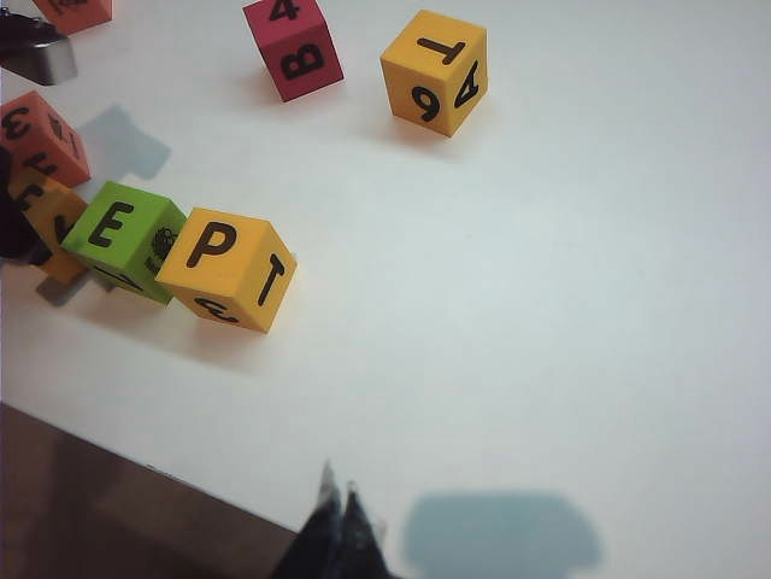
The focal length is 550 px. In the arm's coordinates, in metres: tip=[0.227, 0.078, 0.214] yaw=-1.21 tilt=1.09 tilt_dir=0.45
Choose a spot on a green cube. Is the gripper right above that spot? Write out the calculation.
Green cube: pixel (122, 228)
Spot straight below the gripper: (443, 571)
Gap right in the picture ≈ -0.180 m
Gap up in the picture ≈ 0.176 m
Picture right, in the arm's axes = (cos(yaw), sin(yaw)) = (cos(-1.21), sin(-1.21)) = (0.353, -0.936)
Picture up, in the arm's axes = (-sin(yaw), cos(yaw)) = (0.936, 0.353)
Move = gap right * picture right + gap up * picture up = -0.180 * (0.353, -0.936) + 0.176 * (0.936, 0.353) = (0.101, 0.231) m
New position = tip + move = (0.227, 0.078) + (0.101, 0.231) = (0.328, 0.309) m
Length of the move = sqrt(0.101^2 + 0.231^2) = 0.252 m
Lined up (within 0.02 m)? 0.252 >= 0.02, so no
